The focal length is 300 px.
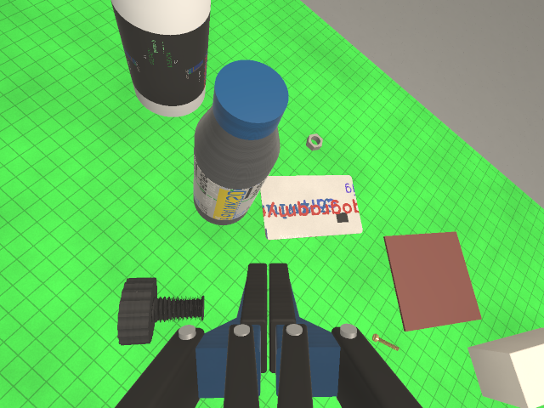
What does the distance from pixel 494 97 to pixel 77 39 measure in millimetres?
2224

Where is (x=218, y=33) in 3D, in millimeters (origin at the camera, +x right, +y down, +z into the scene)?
(-52, -163, 291)

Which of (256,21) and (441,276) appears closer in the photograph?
(441,276)

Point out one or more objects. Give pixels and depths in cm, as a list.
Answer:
- bolt (150,310): 17.4 cm
- bottle (237,140): 13.2 cm
- tile (431,280): 26.1 cm
- card (309,206): 25.6 cm
- block (512,369): 21.7 cm
- nut (315,138): 27.7 cm

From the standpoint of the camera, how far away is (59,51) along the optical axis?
24.6 centimetres

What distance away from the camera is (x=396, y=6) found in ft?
6.133

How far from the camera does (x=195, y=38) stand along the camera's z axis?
18.9cm

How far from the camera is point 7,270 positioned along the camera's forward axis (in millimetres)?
191

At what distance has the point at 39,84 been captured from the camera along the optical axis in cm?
23.4

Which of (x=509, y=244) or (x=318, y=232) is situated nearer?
(x=318, y=232)

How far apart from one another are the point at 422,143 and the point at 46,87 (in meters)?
0.337

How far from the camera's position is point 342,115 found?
297 mm

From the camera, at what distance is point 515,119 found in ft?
5.928

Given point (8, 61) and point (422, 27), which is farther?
point (422, 27)

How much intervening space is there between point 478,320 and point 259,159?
25.0cm

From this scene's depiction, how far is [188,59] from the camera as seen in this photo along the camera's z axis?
200 millimetres

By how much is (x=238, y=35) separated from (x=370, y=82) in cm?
14.3

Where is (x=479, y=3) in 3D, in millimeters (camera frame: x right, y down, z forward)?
(1436, -1383, 2104)
